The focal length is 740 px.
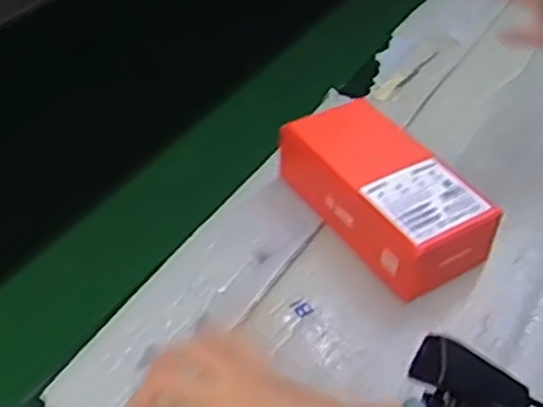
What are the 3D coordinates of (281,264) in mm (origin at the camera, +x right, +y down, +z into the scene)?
(8, 50, 606)

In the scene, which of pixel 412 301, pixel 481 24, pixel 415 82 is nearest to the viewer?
pixel 412 301

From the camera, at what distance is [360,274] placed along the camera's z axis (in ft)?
1.981

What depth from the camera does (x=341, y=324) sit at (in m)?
0.562

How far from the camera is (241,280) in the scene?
592mm

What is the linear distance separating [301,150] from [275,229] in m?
0.072

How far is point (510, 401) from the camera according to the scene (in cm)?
44.5

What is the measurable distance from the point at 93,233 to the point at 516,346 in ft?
1.745

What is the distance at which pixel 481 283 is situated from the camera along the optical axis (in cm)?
59.0

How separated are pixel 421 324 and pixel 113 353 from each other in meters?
0.228

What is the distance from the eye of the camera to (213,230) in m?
0.617

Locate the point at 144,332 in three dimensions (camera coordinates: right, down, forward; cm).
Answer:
(-9.2, 9.4, 54.7)

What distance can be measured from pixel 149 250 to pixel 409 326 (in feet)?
1.470

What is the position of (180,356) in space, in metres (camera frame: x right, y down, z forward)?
(-0.054, 0.092, 0.447)

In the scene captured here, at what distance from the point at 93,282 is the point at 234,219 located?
1.007ft

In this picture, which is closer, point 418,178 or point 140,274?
point 418,178

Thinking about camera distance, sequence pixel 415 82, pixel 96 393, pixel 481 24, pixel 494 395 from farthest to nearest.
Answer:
pixel 481 24
pixel 415 82
pixel 96 393
pixel 494 395

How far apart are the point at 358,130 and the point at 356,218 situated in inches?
3.45

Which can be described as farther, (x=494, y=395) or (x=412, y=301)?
(x=412, y=301)

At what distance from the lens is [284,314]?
0.565 meters

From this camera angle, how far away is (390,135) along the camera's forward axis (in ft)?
2.128

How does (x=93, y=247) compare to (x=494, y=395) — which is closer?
(x=494, y=395)

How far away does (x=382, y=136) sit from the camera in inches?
25.39
